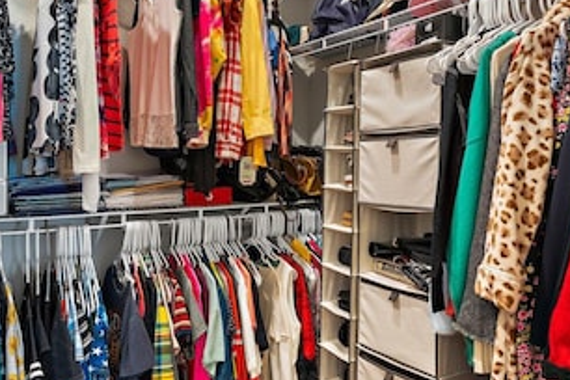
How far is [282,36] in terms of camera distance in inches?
73.9

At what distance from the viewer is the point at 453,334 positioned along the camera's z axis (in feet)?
4.91

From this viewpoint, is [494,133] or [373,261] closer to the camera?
[494,133]

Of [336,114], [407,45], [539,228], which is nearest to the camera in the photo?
[539,228]

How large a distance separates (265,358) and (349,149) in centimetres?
87

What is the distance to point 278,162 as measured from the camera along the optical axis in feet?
7.21

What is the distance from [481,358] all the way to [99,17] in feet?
4.90

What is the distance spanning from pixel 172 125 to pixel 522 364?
3.68ft

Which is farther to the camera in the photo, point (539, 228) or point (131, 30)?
point (131, 30)

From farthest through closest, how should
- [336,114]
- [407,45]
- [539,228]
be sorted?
[336,114]
[407,45]
[539,228]

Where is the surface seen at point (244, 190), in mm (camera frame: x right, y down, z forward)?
(-194, -1, 2081)

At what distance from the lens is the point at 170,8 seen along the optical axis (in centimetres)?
156

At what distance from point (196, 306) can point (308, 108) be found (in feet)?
4.10

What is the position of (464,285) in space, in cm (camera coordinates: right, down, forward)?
(41, 23, 127)

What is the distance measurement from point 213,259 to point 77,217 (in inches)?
21.8

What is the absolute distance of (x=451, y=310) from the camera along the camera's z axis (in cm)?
139

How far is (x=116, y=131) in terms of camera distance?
1508 millimetres

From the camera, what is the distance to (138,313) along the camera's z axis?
1.56 meters

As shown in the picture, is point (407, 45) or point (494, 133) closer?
point (494, 133)

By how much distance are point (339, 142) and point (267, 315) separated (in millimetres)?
740

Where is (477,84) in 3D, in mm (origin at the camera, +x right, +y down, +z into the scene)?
(458, -266, 1269)

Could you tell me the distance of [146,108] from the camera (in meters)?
1.57

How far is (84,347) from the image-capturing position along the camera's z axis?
1475 millimetres
